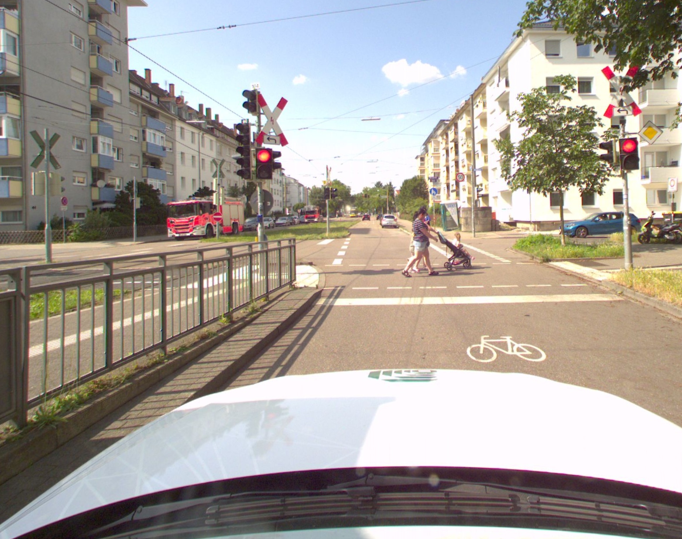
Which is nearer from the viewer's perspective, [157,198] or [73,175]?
[73,175]

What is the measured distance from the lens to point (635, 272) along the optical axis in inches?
286

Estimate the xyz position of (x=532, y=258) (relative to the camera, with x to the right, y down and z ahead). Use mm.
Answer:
(6063, -298, 12695)

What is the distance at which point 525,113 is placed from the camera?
14444 mm

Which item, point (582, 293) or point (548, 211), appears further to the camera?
point (548, 211)

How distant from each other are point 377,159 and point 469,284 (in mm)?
46249

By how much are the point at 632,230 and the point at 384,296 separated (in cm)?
2049

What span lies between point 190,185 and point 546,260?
54874 millimetres

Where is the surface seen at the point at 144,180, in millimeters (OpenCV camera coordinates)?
(-20771, -9719, 48132)

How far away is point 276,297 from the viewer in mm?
7328

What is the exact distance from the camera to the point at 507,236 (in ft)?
81.1

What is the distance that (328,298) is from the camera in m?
7.73

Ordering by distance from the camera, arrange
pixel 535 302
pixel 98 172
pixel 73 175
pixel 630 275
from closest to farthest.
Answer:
pixel 535 302
pixel 630 275
pixel 73 175
pixel 98 172

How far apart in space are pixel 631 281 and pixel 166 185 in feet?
175

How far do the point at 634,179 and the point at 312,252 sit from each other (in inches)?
1011

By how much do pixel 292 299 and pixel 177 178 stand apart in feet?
174

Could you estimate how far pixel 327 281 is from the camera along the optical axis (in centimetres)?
953

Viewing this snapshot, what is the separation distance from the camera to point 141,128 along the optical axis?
153 ft

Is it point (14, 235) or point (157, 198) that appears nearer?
point (14, 235)

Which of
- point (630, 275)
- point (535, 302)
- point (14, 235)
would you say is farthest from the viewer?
point (14, 235)

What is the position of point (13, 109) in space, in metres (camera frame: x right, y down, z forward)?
(-21.40, -10.65, 30.03)

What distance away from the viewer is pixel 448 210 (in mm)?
31299

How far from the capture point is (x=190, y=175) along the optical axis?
193 ft
